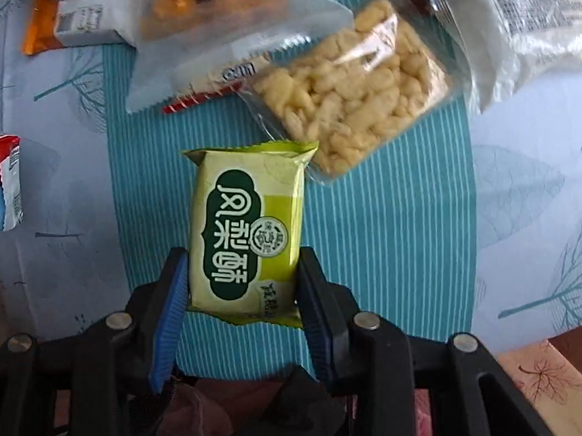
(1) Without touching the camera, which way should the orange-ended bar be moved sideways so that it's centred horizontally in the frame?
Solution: right
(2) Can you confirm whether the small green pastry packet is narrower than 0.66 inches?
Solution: no
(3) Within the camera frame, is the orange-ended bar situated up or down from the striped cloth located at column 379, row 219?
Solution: up
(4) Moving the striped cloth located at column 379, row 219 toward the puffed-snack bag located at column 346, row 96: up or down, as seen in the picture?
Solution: up
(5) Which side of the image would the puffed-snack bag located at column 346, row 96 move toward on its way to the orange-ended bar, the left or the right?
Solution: left
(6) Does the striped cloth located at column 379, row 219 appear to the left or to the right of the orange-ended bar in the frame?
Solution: right
